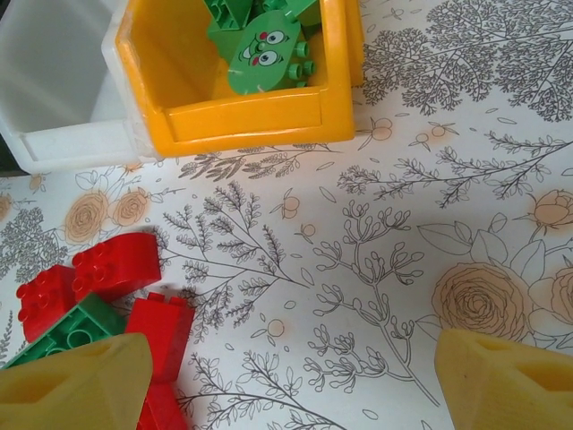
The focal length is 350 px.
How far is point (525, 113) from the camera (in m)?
0.178
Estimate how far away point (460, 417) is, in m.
0.082
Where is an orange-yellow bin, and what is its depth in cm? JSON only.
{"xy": [193, 114], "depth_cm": 19.2}
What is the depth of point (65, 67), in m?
0.275
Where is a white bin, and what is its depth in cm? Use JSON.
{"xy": [40, 78], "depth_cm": 25.6}
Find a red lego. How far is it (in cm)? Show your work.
Location: (120, 266)
Endpoints: (104, 242), (126, 293)
Apparent span = sqrt((126 - 104)^2 + (293 - 242)^2) = 56 px
True span: about 3.4 cm
Distance from the camera = focal length * true span / apparent span = 350 * 3.4 / 56 = 21.2 cm
